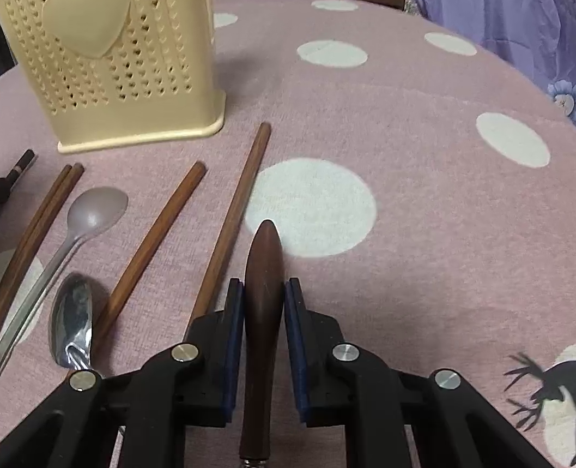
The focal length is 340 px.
From the lens, the cream utensil holder at (110, 48) is about 15 centimetres away.
Measured in 3D, the distance from pixel (159, 99) to the cream utensil holder at (110, 48) is 5 centimetres.
Of the wooden-handled knife at (262, 267) and pixel (159, 99), the one farther from the camera is pixel (159, 99).
The actual distance between pixel (66, 428) and the wooden-handled knife at (262, 267) is close to 9 centimetres.
From where the picture was taken, pixel (515, 115) is about 24 centimetres away.
